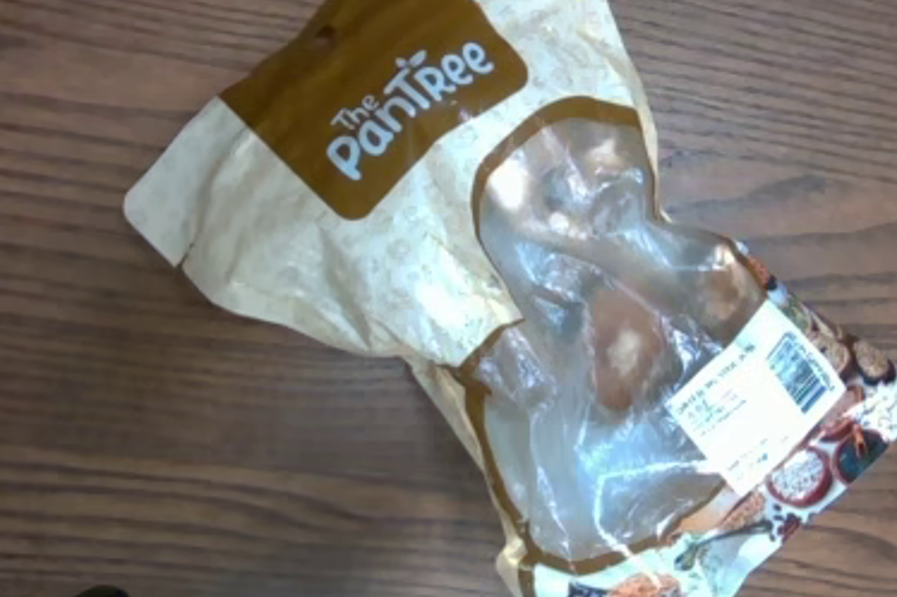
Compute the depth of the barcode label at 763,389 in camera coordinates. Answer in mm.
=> 235
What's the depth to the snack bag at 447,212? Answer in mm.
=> 206
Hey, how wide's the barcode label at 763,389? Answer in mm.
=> 47
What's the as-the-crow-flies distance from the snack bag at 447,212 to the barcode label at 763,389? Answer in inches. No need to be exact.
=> 4
